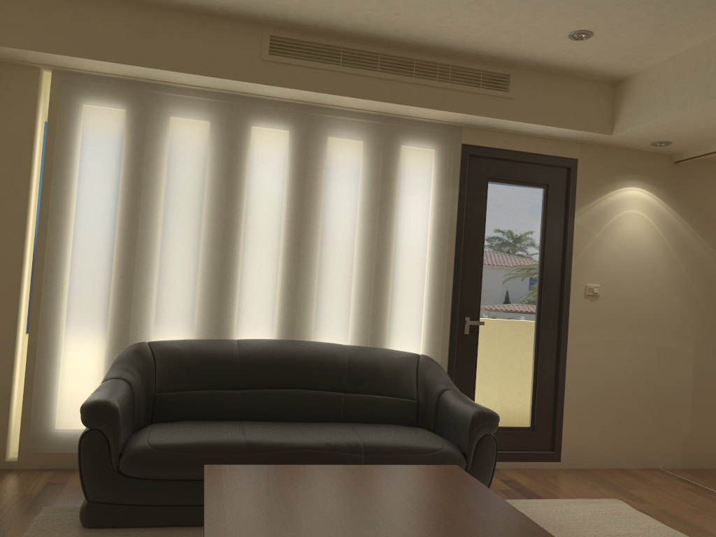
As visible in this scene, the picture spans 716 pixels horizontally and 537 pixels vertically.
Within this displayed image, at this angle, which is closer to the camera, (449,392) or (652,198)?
(449,392)

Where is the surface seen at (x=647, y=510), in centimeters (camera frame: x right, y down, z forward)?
(187, 157, 401)

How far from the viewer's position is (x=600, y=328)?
5.01 meters

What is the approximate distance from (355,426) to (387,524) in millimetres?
1573

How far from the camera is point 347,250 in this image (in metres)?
4.49

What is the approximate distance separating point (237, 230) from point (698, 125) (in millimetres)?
3294

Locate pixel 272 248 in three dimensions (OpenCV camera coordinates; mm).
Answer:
(-603, -140, 4366)

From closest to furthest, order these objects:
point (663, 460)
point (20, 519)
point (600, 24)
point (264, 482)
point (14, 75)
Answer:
point (264, 482) < point (20, 519) < point (600, 24) < point (14, 75) < point (663, 460)

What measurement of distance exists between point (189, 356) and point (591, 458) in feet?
10.7

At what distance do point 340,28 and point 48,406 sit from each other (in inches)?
122

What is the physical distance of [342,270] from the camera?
4483 millimetres

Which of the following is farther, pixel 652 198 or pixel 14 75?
pixel 652 198

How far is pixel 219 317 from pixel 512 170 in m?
2.51

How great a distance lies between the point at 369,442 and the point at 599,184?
2952mm

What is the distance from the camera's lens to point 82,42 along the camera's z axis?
12.6ft

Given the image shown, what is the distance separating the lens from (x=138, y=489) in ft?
10.3

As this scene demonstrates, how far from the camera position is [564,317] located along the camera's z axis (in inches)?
194

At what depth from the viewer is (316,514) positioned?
2208mm

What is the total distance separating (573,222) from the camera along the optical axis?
4965 millimetres

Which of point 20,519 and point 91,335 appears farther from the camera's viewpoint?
point 91,335

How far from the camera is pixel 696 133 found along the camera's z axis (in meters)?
4.51

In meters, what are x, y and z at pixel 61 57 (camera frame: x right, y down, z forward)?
(-1.84, -1.31, 3.84)

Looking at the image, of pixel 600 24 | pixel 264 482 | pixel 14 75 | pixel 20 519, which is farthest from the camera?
pixel 14 75
